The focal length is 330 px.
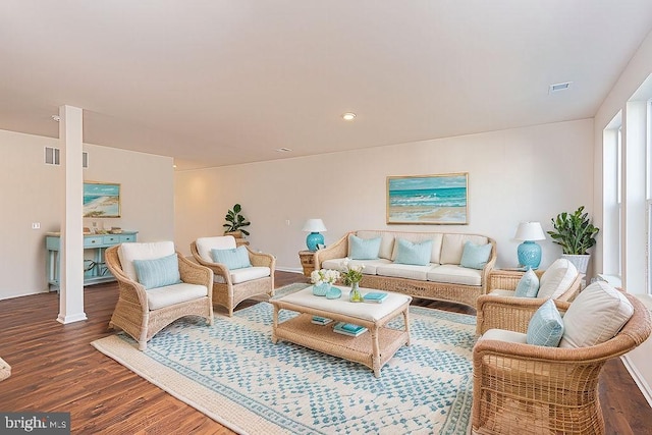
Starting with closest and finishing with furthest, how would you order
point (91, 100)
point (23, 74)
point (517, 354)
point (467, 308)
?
1. point (517, 354)
2. point (23, 74)
3. point (91, 100)
4. point (467, 308)

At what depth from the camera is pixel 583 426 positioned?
5.11 ft

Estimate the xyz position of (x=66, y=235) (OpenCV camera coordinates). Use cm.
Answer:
(-290, 21, 367)

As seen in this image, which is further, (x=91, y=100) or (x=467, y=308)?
(x=467, y=308)

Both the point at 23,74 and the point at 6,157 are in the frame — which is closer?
the point at 23,74

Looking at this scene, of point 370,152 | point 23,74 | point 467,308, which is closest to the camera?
point 23,74

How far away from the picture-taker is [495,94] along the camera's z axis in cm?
337

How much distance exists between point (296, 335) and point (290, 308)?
24cm

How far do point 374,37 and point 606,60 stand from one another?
6.40 ft

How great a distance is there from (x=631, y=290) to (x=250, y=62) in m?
3.68

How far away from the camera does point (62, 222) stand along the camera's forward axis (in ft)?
12.0

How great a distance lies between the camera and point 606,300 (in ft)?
5.23

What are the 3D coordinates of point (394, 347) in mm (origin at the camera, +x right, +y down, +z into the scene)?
(566, 1074, 2701)

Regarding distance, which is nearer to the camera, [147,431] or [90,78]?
[147,431]

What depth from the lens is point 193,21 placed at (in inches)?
81.8

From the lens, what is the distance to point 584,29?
86.0 inches

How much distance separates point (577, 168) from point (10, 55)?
6103 millimetres

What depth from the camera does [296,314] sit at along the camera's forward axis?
3.93 metres

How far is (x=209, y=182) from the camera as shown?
837 cm

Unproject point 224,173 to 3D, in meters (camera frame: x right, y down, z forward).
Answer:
(-2.49, -1.08, 8.06)

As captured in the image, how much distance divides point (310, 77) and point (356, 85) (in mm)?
456

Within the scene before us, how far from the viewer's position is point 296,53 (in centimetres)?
249

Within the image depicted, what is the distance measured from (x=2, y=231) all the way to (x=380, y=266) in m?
5.50
